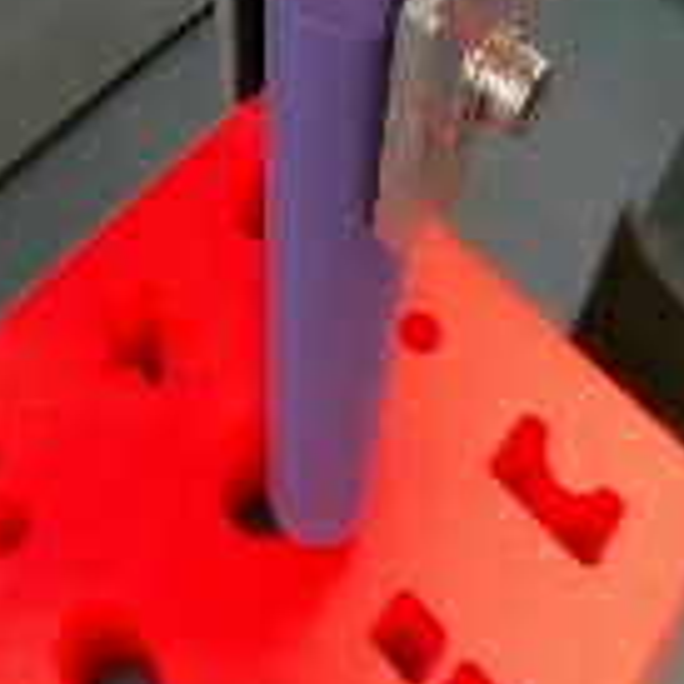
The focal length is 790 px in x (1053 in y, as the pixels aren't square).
Prompt: How far off is point (277, 12) from whoever took this picture (centimetres)?
Response: 13.0

Prompt: How far off is point (147, 601) from whoever took this picture (centimetres)?
Response: 25.2

Prompt: How far off is point (227, 356) from whoever took this picture (centimetres)?
Response: 29.6

Prompt: How far off is point (471, 476) from whoever took this picture (centimetres)?
Response: 28.3

Prompt: How far off is point (262, 62) from whoever took this picture (centimetres)?
Response: 15.0

Prompt: How far off is point (272, 586) from whoever took this picture (centimetres)?
Response: 25.8

